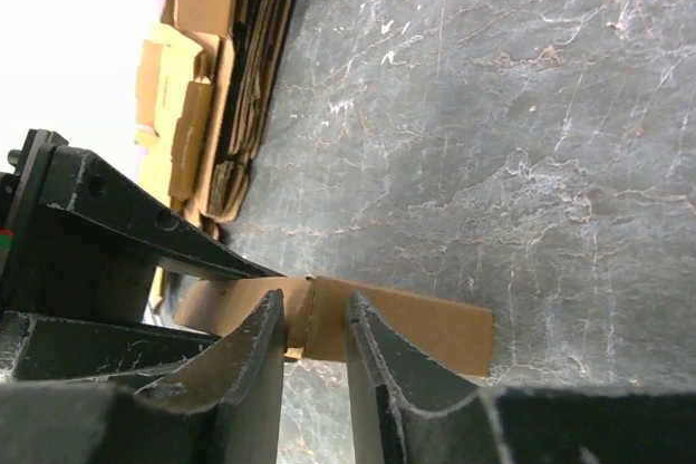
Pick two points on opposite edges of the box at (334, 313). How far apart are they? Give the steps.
True span ~ 2.5 cm
Opposite edges: (330, 360), (338, 279)
Span in pixels = sqrt((338 - 330)**2 + (360 - 279)**2) = 81 px
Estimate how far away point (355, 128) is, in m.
0.31
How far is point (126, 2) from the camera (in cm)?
72.6
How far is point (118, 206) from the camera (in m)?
0.17
